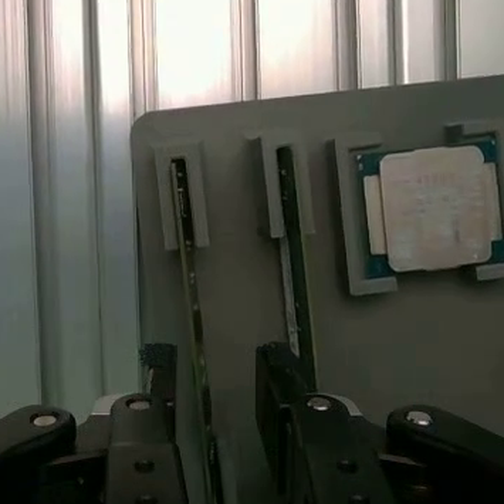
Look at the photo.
[request] Would the robot find the square silver processor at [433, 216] narrow enough for its fingers, which open to 3 cm?
[reply] no
[request] Where the grey parts holder at [474, 348] currently is, that's where the square silver processor at [433, 216] should go; what's the move in the camera's left/right, up/down and forward/back directions? In cm, please.
[reply] right 2.2 cm; down 5.1 cm; forward 1.4 cm
